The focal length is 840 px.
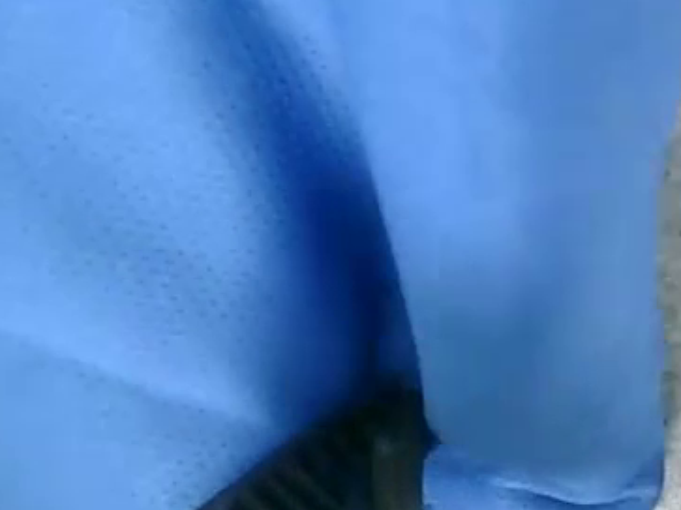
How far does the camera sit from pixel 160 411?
131 mm

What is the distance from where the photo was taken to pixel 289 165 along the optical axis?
119mm

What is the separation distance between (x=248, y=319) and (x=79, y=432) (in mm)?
32

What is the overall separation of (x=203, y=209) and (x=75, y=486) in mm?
49

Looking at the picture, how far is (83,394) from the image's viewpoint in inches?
5.19

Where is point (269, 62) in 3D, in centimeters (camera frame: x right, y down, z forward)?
(-0.9, -2.5, 11.4)

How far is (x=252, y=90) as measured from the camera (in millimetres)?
116

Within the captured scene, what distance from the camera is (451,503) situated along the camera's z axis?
120 millimetres

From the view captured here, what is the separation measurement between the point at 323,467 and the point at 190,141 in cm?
4.7

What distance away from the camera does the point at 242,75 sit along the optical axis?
11.5 centimetres

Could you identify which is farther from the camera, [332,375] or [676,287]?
[332,375]

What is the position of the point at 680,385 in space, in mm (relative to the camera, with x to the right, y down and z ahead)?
(46, 18, 111)

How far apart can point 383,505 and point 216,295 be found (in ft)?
0.12

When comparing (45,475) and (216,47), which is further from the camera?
(45,475)

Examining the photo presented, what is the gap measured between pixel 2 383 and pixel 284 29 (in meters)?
0.07

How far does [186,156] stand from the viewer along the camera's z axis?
118mm

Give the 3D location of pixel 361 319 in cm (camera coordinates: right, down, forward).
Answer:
(0.3, 1.0, 12.9)

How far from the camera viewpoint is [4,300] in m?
0.13

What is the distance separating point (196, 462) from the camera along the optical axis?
0.13m

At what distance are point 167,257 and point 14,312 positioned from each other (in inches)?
0.97
